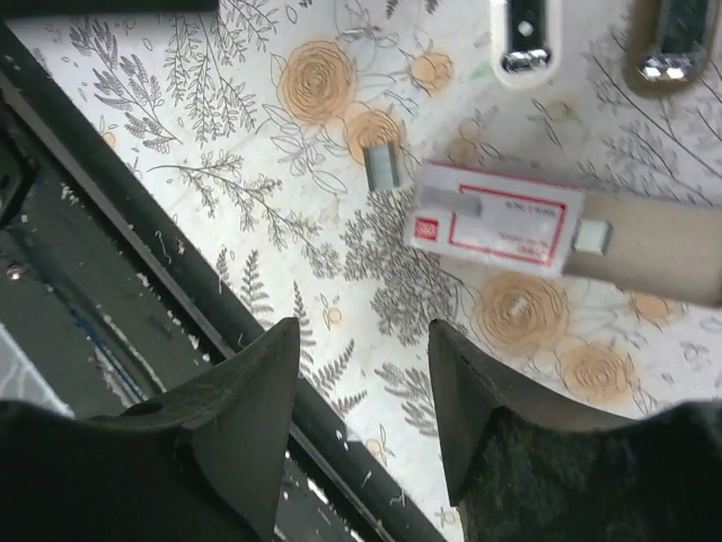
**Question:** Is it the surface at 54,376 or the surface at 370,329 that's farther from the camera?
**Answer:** the surface at 54,376

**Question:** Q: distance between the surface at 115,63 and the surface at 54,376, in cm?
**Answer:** 20.9cm

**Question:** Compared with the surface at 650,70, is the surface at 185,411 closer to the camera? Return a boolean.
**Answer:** true

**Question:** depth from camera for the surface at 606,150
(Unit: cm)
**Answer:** 18.0cm

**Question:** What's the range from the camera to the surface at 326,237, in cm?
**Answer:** 22.5cm

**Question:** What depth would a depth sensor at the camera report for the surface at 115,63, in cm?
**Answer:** 25.3cm

